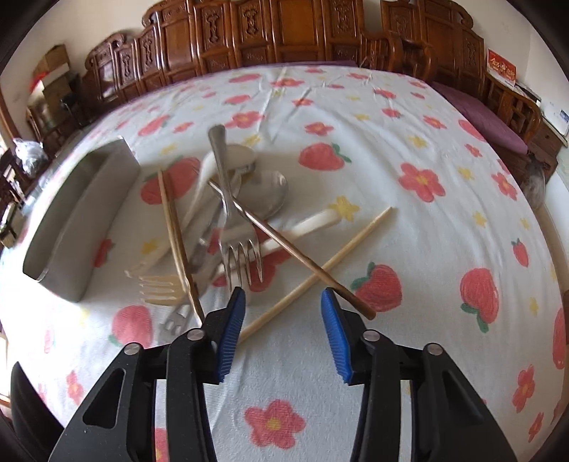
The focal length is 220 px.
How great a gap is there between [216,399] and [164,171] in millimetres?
247

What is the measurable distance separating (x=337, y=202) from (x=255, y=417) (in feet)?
0.559

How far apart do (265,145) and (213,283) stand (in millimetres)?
165

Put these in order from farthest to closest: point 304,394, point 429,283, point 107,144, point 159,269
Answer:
point 107,144, point 159,269, point 429,283, point 304,394

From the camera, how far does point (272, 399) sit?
10.4 cm

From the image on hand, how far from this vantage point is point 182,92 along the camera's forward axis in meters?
0.439

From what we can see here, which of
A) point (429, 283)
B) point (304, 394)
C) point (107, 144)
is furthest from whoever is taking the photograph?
point (107, 144)

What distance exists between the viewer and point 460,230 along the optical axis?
0.497 feet

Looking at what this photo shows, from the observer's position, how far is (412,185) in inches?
7.23

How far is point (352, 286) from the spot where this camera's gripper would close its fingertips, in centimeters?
4.6

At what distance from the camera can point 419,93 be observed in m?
0.337

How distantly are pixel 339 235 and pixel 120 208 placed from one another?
0.803 ft

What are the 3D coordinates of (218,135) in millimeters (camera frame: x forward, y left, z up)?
(190, 63, 102)

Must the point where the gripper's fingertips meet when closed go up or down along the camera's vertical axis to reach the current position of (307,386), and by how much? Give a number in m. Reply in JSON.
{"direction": "down", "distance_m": 0.050}

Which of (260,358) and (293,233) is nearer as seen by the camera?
(260,358)

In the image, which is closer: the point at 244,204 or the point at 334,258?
the point at 334,258

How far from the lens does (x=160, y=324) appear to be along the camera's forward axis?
13.4 cm

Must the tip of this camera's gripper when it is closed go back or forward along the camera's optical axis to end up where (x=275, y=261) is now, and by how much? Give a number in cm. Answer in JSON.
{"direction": "forward", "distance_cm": 2.5}

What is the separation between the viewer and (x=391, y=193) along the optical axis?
0.180 metres

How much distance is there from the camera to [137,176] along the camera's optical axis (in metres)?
0.236

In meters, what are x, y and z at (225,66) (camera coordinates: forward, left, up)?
(0.923, 0.326, 0.982)

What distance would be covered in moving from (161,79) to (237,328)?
5.140ft

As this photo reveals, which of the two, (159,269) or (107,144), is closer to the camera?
(159,269)

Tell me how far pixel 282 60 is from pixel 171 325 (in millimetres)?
1263

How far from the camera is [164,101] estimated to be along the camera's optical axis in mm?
421

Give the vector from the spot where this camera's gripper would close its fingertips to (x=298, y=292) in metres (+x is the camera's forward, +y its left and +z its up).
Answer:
(0.011, -0.009, 0.002)

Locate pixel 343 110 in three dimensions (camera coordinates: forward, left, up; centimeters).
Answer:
(27.4, -8.9, 19.1)
